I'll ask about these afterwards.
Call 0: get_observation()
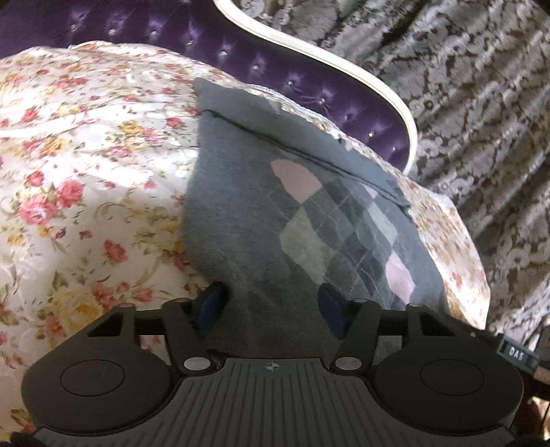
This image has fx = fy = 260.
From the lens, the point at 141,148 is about 0.203 m away.
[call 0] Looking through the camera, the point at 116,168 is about 0.172 m away.
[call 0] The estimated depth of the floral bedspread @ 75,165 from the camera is 0.153 m.
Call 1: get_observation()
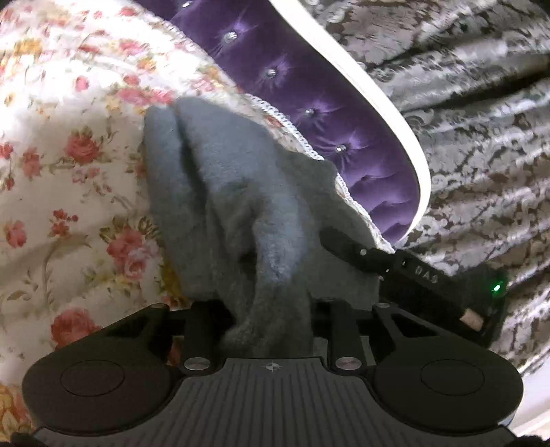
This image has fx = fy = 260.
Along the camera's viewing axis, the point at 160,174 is 0.133 m out.
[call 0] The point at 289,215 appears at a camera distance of 0.227 m.
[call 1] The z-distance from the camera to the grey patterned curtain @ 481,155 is 0.454 m.
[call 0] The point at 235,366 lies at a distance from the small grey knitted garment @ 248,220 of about 0.142 m.
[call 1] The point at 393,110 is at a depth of 0.420 m.
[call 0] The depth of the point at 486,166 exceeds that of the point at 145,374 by 0.598 m.
